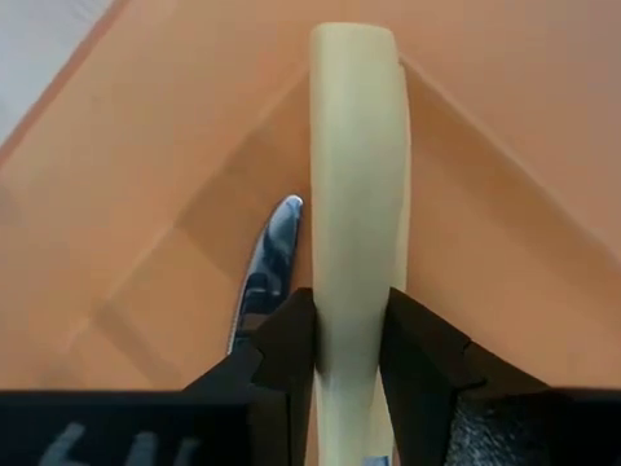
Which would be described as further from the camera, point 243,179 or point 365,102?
point 243,179

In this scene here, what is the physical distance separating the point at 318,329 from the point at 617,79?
10.6 cm

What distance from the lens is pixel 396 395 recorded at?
0.290ft

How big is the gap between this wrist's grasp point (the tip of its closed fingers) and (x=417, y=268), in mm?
28

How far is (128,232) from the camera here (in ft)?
0.43

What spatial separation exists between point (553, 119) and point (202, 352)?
0.12 m

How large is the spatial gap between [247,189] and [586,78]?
0.328 ft

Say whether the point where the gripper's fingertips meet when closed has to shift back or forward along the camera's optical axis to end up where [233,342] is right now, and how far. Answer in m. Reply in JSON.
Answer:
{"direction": "forward", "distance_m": 0.020}

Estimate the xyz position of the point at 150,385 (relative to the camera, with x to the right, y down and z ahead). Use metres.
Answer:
(-0.051, 0.049, 0.133)

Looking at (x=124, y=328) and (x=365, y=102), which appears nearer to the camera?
(x=365, y=102)

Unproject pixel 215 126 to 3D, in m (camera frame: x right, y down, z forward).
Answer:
(-0.029, -0.032, 0.127)

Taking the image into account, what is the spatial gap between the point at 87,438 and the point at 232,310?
95 mm

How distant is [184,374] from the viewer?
5.19 inches

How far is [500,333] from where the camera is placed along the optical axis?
0.12 m

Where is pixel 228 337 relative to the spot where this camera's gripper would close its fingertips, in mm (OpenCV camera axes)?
(-34, 13, 20)

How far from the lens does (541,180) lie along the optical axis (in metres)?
0.12

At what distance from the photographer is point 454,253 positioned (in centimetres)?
12.2

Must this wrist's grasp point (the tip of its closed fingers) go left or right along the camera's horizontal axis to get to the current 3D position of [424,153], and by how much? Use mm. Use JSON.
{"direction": "right", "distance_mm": 24}

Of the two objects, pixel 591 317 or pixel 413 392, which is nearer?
pixel 413 392

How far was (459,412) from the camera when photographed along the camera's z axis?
0.06 meters

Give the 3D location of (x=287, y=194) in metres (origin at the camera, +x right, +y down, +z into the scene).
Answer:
(-0.007, -0.011, 0.126)

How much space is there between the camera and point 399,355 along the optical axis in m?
0.09

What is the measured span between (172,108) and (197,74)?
1.3cm

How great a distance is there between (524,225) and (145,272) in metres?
0.12

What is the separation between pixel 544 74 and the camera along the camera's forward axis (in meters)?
0.12
